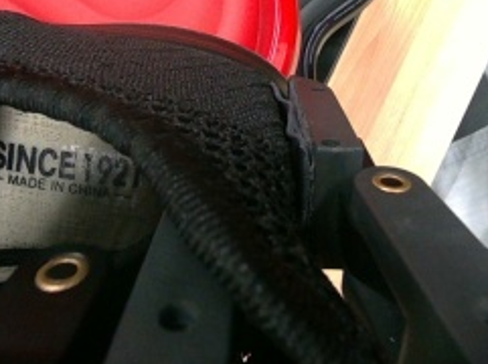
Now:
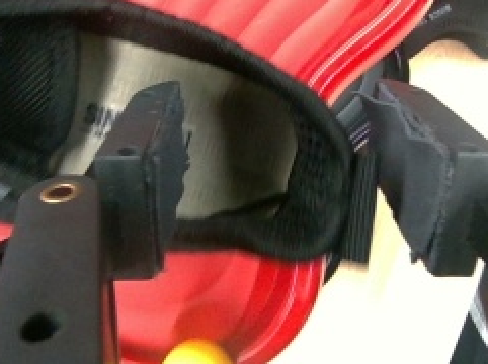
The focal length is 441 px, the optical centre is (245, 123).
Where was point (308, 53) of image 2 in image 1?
out of view
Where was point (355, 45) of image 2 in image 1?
out of view
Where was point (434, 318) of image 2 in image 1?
hidden
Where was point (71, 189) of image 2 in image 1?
on the gripper
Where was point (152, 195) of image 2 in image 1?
on the gripper
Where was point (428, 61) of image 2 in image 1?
out of view
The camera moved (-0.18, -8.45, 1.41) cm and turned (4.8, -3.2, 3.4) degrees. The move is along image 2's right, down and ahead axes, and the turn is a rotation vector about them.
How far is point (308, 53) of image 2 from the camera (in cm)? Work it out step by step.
Match in image 1: out of view, so can't triangulate
Estimated depth ≈ 21.7 cm
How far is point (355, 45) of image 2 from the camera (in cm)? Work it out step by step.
Match in image 1: out of view, so can't triangulate
Estimated depth ≈ 21.0 cm
